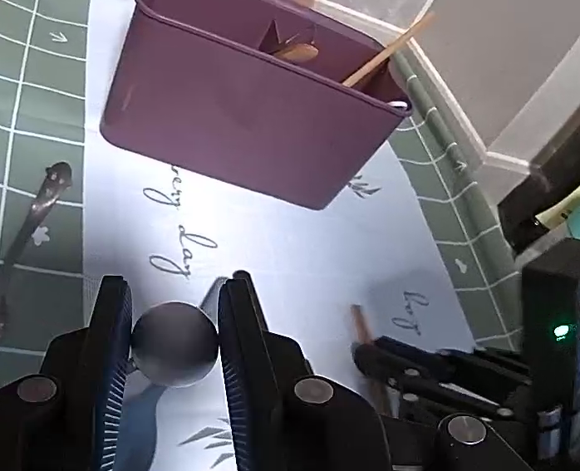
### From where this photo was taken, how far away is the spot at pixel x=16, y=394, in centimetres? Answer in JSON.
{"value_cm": 7.0}

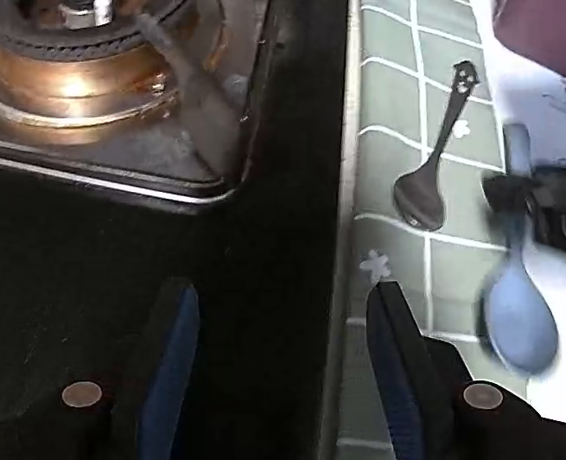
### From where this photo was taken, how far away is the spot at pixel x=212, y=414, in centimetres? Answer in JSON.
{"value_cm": 17.9}

